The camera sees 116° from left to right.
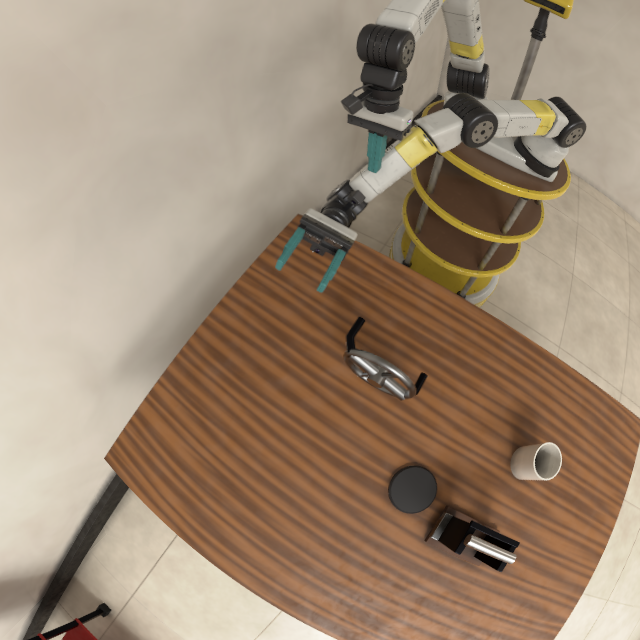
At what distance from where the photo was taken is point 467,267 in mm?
1159

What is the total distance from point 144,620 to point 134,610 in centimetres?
7.4

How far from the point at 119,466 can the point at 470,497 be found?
0.80m

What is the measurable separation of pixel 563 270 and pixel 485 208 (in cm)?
122.1

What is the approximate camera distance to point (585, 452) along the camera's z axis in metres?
0.56

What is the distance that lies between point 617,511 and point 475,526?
56.0 centimetres

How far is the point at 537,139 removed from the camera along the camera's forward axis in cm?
67.8

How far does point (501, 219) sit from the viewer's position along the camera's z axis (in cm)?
97.3

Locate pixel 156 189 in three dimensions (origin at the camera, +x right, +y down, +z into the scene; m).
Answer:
(-0.459, -0.366, 0.756)

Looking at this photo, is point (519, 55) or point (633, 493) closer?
point (633, 493)

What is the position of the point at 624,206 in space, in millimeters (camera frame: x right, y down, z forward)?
(2963, -1105, 1919)

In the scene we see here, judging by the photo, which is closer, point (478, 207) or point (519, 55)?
point (478, 207)

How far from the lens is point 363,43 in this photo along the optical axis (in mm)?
346

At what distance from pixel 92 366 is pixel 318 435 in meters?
0.77

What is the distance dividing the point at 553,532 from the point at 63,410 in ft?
4.74

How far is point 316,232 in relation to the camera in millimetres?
608

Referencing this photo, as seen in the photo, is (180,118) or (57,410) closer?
(180,118)

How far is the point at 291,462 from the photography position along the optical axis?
606 mm

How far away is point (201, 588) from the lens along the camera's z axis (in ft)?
3.36

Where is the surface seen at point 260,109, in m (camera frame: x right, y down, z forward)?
(-0.203, -0.720, 0.906)

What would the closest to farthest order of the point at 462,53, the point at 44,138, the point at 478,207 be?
the point at 44,138, the point at 462,53, the point at 478,207

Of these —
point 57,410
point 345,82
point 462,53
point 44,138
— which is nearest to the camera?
point 44,138

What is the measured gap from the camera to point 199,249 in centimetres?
106.1
